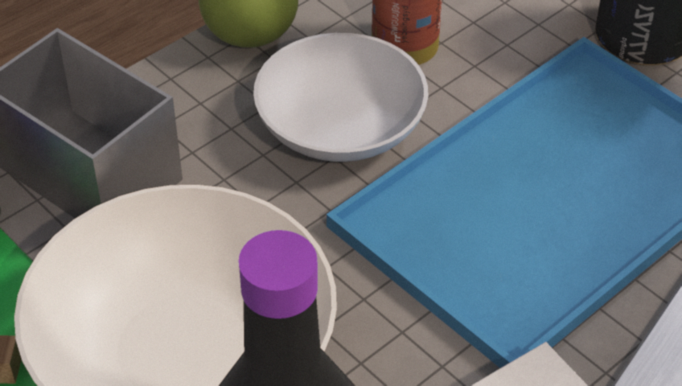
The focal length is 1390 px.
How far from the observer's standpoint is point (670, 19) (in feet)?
3.320

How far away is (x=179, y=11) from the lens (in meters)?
2.036

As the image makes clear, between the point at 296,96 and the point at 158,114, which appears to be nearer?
the point at 158,114

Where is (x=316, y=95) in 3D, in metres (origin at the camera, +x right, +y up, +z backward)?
(-0.018, 0.072, -1.021)

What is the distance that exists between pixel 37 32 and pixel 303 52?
3.520ft

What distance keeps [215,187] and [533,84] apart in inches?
10.62

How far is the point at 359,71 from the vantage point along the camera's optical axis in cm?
102.7

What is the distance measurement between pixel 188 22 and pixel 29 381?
121.9cm

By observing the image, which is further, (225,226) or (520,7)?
(520,7)

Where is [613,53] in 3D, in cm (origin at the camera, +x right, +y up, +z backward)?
(20.6, 10.5, -105.1)

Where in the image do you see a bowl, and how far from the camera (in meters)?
(340, 96), 1.021 meters

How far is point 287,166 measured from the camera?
3.207ft

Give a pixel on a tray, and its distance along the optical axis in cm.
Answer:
[531,203], 95.0 cm

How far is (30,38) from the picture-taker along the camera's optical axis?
6.548 ft

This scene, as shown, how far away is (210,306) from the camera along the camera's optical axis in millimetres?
888

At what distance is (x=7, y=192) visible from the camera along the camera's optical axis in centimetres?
96.0

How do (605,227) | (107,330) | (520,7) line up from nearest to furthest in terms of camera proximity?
1. (107,330)
2. (605,227)
3. (520,7)

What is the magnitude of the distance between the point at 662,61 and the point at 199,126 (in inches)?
13.75

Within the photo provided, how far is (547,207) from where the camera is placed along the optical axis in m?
0.948
